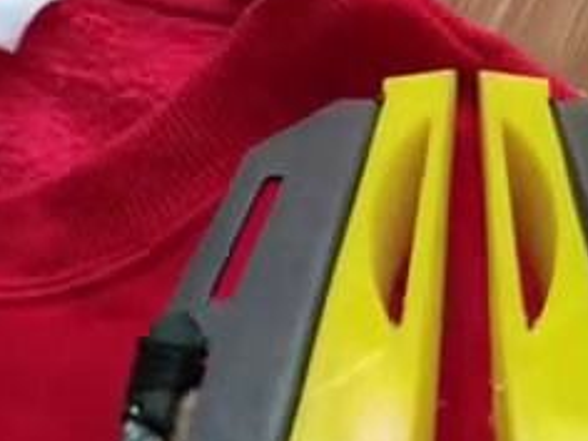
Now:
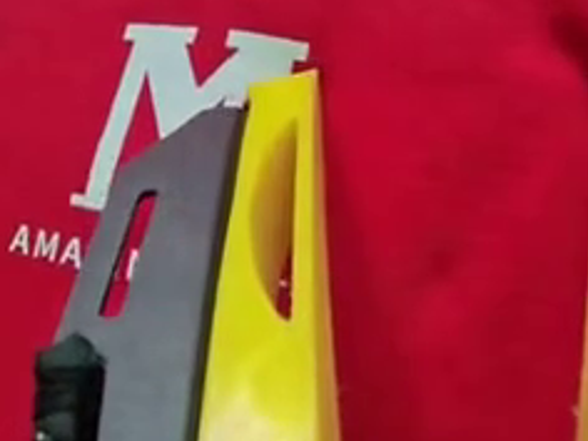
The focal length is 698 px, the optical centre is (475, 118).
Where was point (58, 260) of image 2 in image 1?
hidden
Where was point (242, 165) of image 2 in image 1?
moved
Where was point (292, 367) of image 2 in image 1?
moved
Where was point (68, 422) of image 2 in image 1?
on the gripper
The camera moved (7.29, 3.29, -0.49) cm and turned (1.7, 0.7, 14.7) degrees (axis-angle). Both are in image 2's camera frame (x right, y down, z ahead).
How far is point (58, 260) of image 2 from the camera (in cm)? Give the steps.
In image 1: hidden, so can't triangulate
Depth by eye ≈ 14.1 cm
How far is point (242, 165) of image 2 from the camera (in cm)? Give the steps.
In image 1: it moved, so can't triangulate
Depth by eye ≈ 9.6 cm
